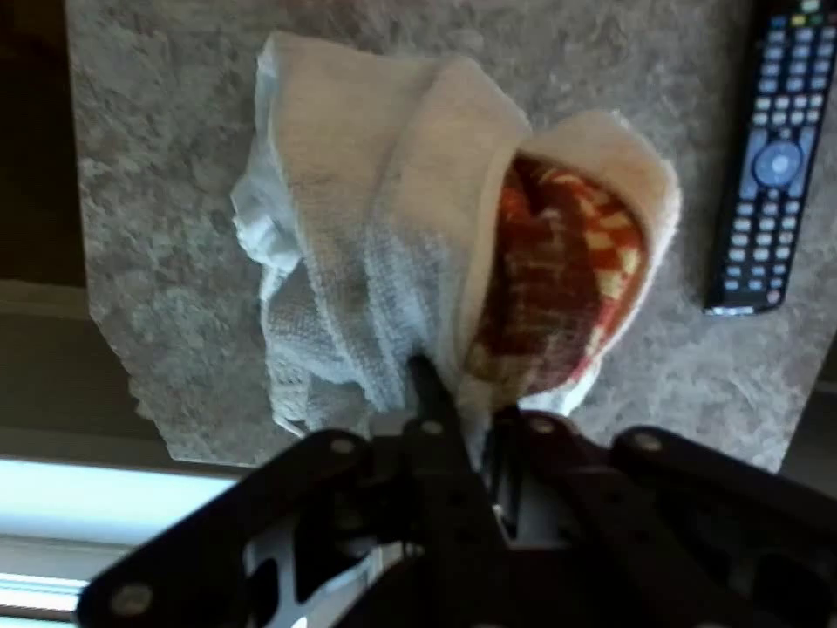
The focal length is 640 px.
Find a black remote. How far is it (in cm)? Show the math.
Position in the image: (798, 24)
Opposite edges: (732, 149), (812, 162)
Apparent size = sqrt((812 - 732)**2 + (162 - 149)**2) = 81 px
Actual size ~ 4.6 cm
Depth = focal length * actual size / apparent size = 640 * 4.6 / 81 = 36.3 cm
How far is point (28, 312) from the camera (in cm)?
96.8
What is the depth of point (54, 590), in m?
0.567
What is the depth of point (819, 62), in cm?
35.5
